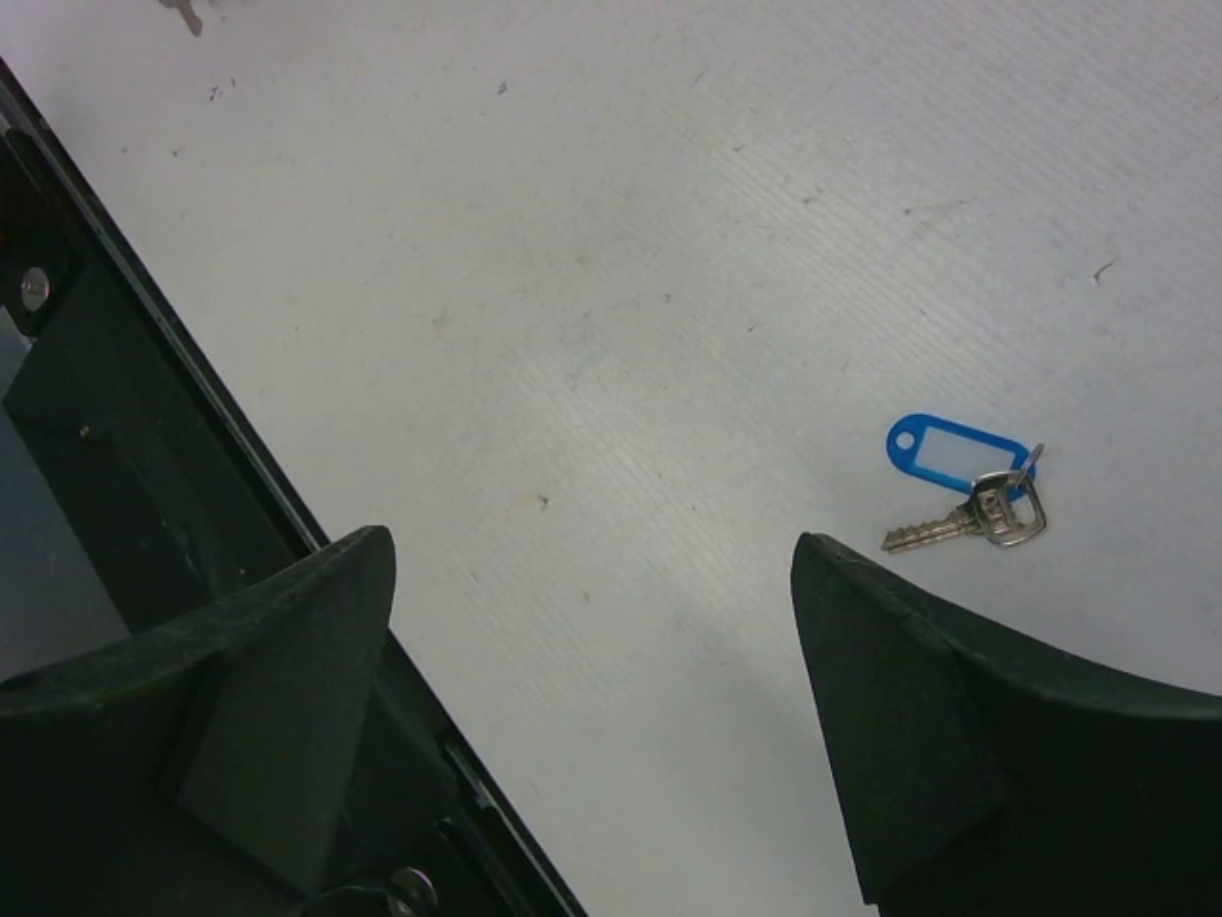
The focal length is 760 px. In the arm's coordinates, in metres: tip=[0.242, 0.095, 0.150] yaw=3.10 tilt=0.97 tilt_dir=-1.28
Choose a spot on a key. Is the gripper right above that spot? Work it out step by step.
Key: at (990, 516)
Going straight down, the gripper lands at: (766, 514)
Gap right in the image ≈ 0.078 m
Gap up in the image ≈ 0.001 m
Image right, in the arm's axes = (cos(yaw), sin(yaw)) = (cos(3.10), sin(3.10)) = (-0.999, 0.042)
Image up, in the arm's axes = (-sin(yaw), cos(yaw)) = (-0.042, -0.999)
Move = gap right × image right + gap up × image up = 0.078 × (-0.999, 0.042) + 0.001 × (-0.042, -0.999) = (-0.078, 0.002) m
Goal = tip + move = (0.242, 0.095) + (-0.078, 0.002) = (0.164, 0.097) m
Distance to move = √((-0.078)² + 0.002²) = 0.078 m
Lined up (within 0.02 m)? 0.078 ≥ 0.02, so no
